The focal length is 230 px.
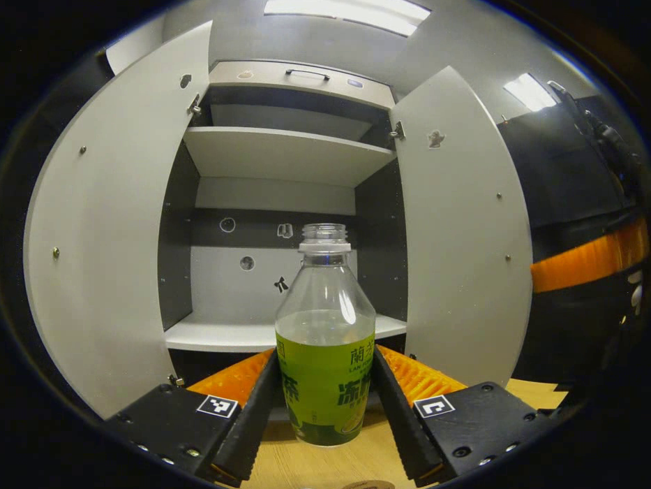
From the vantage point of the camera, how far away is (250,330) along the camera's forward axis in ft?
1.33

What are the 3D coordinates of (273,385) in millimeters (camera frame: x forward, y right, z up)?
(103, -31, -92)

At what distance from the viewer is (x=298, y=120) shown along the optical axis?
0.53 meters

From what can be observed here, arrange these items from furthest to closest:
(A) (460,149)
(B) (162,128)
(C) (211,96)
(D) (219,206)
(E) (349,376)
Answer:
1. (D) (219,206)
2. (C) (211,96)
3. (A) (460,149)
4. (B) (162,128)
5. (E) (349,376)

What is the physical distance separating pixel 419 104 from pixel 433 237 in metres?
0.33

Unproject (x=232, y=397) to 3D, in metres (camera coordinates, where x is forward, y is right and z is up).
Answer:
(0.076, -0.045, -0.082)

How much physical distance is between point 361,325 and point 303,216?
547mm

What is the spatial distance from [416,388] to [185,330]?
0.42 meters

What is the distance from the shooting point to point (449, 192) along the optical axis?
0.32 meters

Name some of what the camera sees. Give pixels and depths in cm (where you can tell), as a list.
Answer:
- counter (301,463)
- bottle (326,344): 9.7 cm

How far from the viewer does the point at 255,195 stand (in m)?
0.59

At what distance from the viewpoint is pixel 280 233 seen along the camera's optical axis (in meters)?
0.60

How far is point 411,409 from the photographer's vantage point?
0.207ft

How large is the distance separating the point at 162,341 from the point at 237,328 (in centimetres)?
18.1

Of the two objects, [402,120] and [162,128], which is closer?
[162,128]

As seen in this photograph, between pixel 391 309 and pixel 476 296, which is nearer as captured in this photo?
pixel 476 296

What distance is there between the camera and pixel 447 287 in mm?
318

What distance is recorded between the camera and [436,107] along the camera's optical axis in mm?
316
